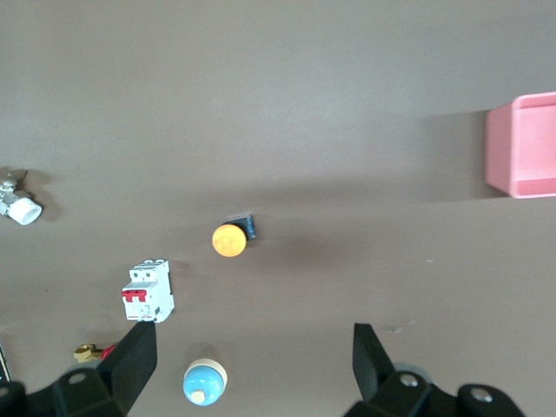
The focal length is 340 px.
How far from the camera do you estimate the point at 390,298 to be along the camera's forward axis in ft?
1.538

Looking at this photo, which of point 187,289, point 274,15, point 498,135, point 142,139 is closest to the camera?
point 498,135

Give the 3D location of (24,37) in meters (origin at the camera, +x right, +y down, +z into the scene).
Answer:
(-0.341, -0.230, 0.446)

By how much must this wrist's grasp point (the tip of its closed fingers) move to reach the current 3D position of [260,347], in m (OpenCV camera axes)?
(-0.019, 0.145, 0.334)

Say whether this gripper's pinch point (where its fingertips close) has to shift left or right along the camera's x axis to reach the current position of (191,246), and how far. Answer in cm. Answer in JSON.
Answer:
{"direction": "left", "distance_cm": 11.5}

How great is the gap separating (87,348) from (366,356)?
20.85 inches

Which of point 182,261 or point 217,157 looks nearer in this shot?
point 217,157

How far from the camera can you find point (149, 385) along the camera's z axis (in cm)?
52.5

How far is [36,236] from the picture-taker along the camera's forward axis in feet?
1.623

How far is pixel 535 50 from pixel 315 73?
0.264 metres

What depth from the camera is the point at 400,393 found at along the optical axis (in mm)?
99

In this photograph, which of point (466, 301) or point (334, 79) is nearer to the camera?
point (334, 79)

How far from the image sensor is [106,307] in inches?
19.92

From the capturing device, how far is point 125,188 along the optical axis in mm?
471

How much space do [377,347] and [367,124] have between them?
35.4 cm

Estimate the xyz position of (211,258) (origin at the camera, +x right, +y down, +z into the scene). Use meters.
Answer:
(-0.098, 0.069, 0.479)

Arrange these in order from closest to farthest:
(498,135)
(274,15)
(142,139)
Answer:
(498,135)
(274,15)
(142,139)

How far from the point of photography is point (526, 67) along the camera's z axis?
405 millimetres

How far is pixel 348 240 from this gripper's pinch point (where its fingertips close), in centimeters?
31.4

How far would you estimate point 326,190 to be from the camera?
0.450 meters

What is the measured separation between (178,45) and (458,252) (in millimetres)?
459

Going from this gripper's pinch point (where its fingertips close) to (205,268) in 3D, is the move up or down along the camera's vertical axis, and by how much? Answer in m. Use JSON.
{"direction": "down", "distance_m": 0.025}

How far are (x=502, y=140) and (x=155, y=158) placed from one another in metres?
0.433

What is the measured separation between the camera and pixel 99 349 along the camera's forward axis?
51.9 centimetres

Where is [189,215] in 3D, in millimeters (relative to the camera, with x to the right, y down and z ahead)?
(-126, 7, 470)

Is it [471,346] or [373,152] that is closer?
[373,152]

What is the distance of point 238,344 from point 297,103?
1.162ft
